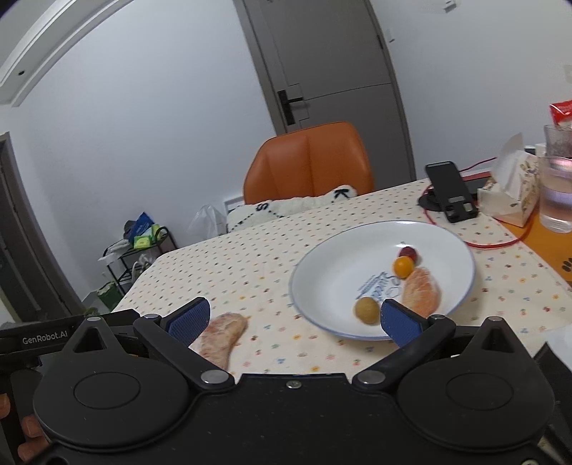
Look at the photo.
> How far off is the tissue pack seen at (511,193) from whoever took this picture?
The camera is separated from the tissue pack seen at (511,193) by 28.7 cm.
> Please report the distance between the lens and the small orange fruit seen at (403,267).
The distance from the camera to the small orange fruit seen at (403,267) comes out to 28.5 cm.
> Report the depth value at the white plate seen at (343,265).
The white plate seen at (343,265) appears at a camera distance of 34.7 cm.
> Find out if the peeled citrus segment seen at (422,294) is farther than 10 cm from the camera
Yes.
> How far away does the point at (317,24) sit from the point where this was shot?
Along the camera's viewing axis, the point at (317,24) is 132.9 cm out.
> Give me the depth of the stand seen at (450,191).
Seen from the camera, the stand seen at (450,191) lies at a depth of 38.7 cm.
